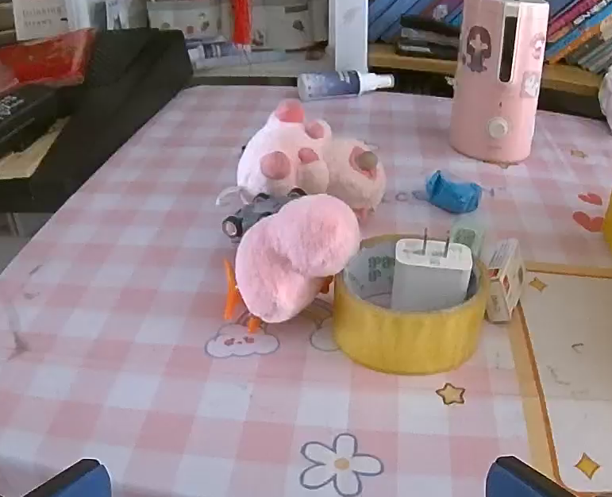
Prompt: depth of point column 553, row 348
No need to be exact.
Response: 35 cm

Prompt: For this image, is the camera closer to point column 91, row 256 or not, when compared with point column 305, row 452? True or false?
Response: false

Prompt: So how far away from us is point column 439, row 297 in this picture? No need to be exact.
Response: 34 cm

Prompt: In terms of distance to the camera, which is greater: point column 431, row 10 or point column 528, row 205?
Response: point column 431, row 10

